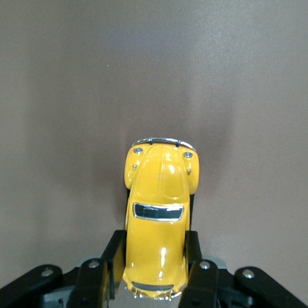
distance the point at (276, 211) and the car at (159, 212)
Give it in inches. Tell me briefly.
Approximately 4 inches.
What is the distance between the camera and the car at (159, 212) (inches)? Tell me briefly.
Estimated at 6 inches.
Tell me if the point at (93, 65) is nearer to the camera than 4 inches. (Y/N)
N.
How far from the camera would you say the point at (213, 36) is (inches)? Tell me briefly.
The depth is 6 inches.
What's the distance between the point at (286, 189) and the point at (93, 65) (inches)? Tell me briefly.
Around 6 inches, point to point.
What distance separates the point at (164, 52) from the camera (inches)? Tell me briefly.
Approximately 6 inches.
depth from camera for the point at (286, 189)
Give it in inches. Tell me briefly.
7 inches or so.
